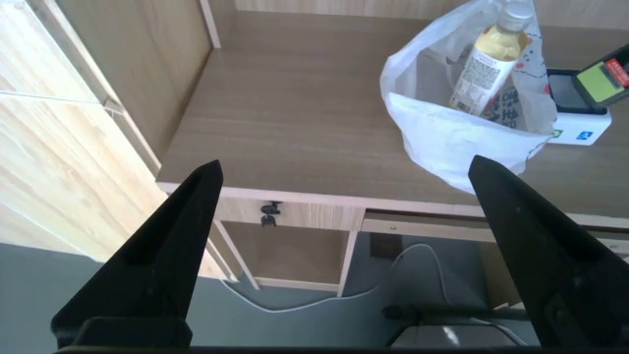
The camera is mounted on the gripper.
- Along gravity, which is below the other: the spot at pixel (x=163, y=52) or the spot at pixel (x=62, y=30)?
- The spot at pixel (x=163, y=52)
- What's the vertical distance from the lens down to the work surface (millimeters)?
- 400 millimetres
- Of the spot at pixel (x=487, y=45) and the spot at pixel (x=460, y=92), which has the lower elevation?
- The spot at pixel (x=460, y=92)
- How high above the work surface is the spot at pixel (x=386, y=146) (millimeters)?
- 0 millimetres
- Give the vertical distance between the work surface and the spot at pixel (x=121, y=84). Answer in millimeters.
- 113 millimetres
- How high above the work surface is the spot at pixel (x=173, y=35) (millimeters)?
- 91 millimetres
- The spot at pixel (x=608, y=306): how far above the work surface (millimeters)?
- 328 millimetres
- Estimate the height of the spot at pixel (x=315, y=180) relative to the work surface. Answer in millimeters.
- 0 millimetres
